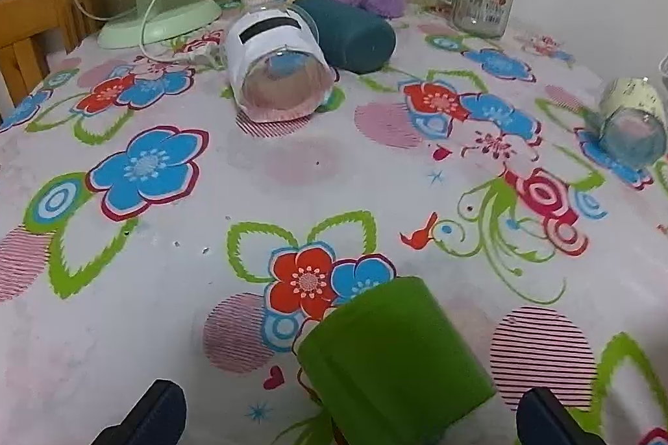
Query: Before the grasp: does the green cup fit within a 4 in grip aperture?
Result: Yes.
